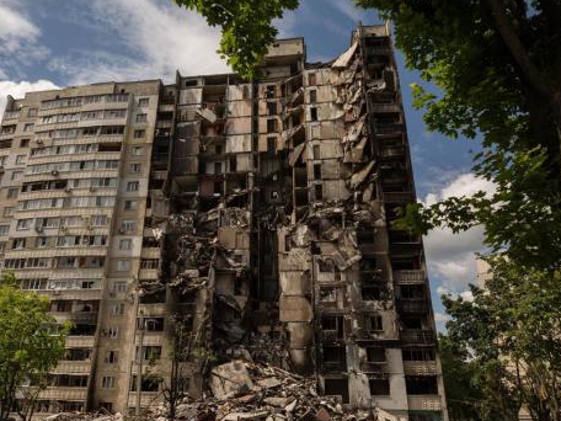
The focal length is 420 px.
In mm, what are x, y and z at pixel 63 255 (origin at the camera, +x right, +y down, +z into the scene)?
(-26036, 5396, 48067)

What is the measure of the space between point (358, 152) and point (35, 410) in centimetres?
4437

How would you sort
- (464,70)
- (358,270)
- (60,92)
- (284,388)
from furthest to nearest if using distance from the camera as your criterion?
(60,92) → (358,270) → (284,388) → (464,70)

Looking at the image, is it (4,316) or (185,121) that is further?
(185,121)

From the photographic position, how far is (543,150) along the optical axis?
6.09 metres

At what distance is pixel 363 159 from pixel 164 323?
28.1 metres

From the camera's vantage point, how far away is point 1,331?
2617cm

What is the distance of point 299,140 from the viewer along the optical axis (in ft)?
171

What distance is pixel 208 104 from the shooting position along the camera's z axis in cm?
5564

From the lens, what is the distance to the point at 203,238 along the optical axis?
4744cm

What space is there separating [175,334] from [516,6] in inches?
1645

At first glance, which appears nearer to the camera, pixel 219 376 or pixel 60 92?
pixel 219 376

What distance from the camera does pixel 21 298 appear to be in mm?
29043

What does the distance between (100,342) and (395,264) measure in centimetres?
3295

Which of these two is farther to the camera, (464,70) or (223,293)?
(223,293)

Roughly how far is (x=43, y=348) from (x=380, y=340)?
27.9 meters

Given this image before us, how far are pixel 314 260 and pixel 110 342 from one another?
79.4ft

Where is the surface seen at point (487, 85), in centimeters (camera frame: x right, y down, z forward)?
(356, -216, 753)

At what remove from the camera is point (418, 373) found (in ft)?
127

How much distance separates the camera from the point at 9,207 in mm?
53402

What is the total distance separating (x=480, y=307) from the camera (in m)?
39.4

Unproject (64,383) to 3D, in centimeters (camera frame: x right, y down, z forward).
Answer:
(-2307, 1848, 4295)

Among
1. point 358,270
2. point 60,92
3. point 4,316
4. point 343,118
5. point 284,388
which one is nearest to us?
point 4,316
